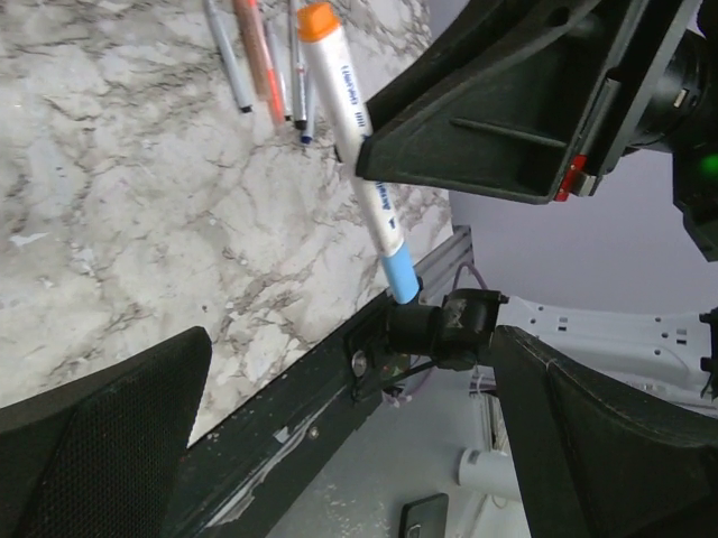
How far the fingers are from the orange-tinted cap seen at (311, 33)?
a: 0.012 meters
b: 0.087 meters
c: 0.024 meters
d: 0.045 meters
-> b
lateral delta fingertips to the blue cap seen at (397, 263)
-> Right by 0.017 meters
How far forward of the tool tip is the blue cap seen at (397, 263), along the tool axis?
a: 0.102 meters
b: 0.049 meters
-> b
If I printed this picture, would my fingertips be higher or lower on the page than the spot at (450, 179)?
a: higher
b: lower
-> b
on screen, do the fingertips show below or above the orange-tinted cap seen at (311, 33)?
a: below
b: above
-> a
